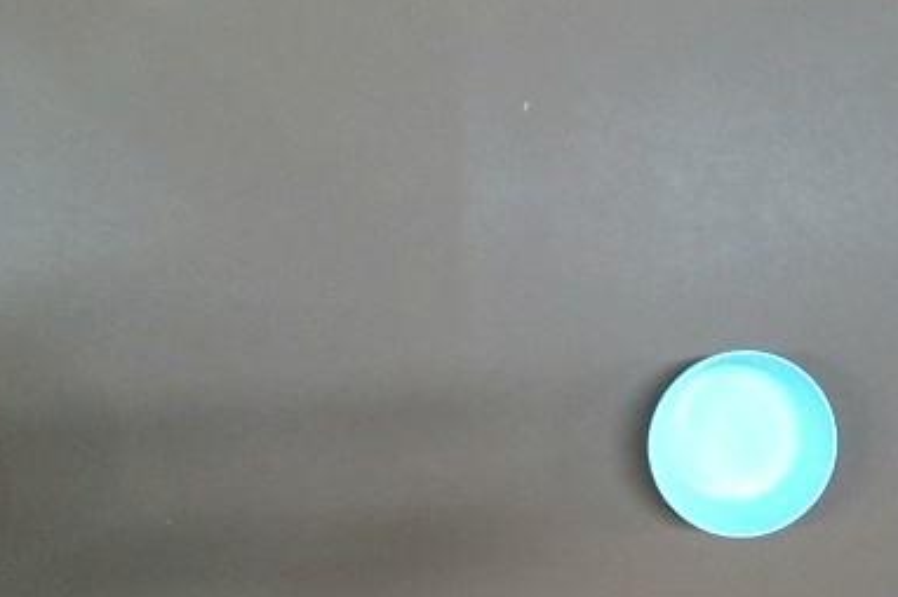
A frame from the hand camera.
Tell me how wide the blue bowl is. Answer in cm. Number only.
12.0
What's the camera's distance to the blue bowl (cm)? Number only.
61.3
